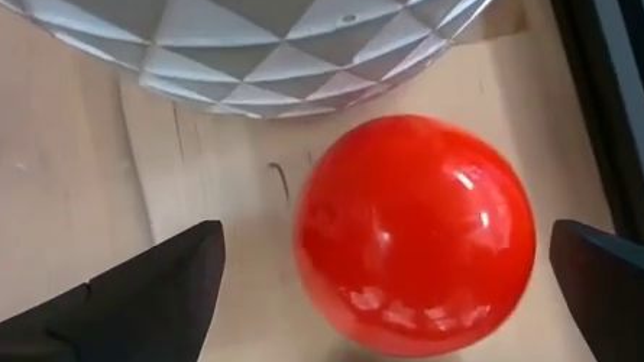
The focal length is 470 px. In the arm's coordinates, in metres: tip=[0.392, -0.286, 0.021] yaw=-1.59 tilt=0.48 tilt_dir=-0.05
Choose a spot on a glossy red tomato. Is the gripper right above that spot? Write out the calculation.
Glossy red tomato: at (413, 236)
Spot straight below the gripper: (403, 239)
Error right in the picture: about 0.000 m
Error up in the picture: about 0.001 m
Picture right, in the arm's axes = (cos(yaw), sin(yaw)) = (cos(-1.59), sin(-1.59)) = (-0.019, -1.000)
Picture up, in the arm's axes = (-sin(yaw), cos(yaw)) = (1.000, -0.019)
Move = error right * picture right + error up * picture up = 0.000 * (-0.019, -1.000) + 0.001 * (1.000, -0.019) = (0.001, 0.000) m
Goal = tip + move = (0.392, -0.286) + (0.001, 0.000) = (0.393, -0.286) m
Length of the move = sqrt(0.001^2 + 0.000^2) = 0.001 m
Lined up (within 0.02 m)? 0.001 < 0.02, so yes
